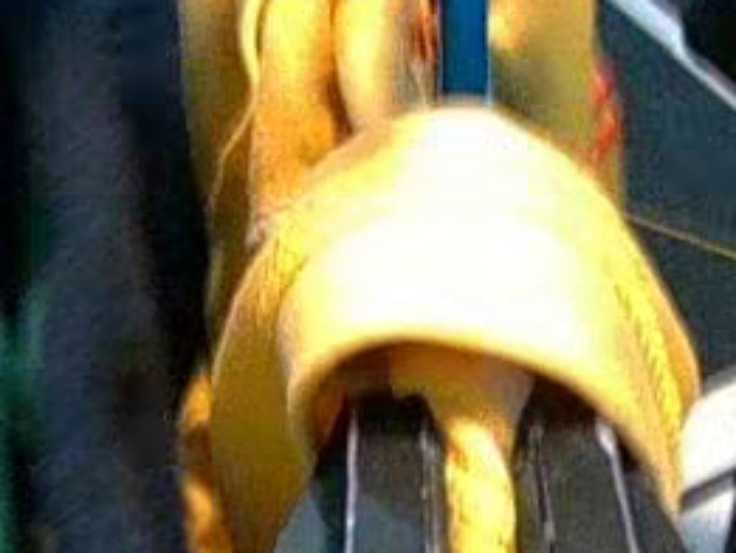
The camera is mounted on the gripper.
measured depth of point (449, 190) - 4in
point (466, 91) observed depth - 5in
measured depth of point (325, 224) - 4in
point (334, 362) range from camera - 4in
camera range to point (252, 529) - 5in
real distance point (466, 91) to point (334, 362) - 2in
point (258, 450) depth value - 5in
